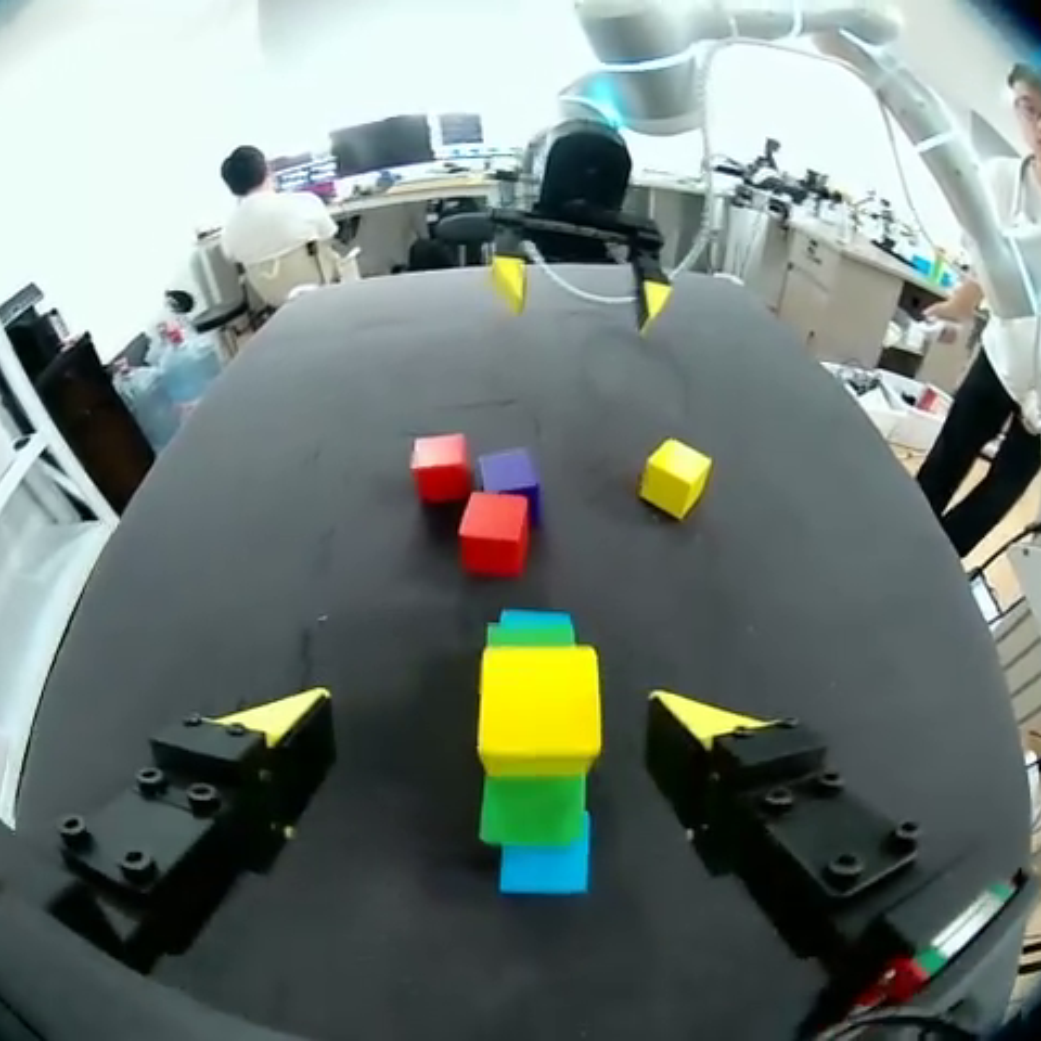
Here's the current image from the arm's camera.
Adding atmospheric haze in post, where far objects fade toward gray, which of the purple cube at (506,471) or the yellow cube at (541,692) would fade more toward gray? Answer: the purple cube
A time-of-flight sensor at the camera times light round trips. Which gives the shorter round trip: the yellow cube at (541,692) or the purple cube at (506,471)? Answer: the yellow cube
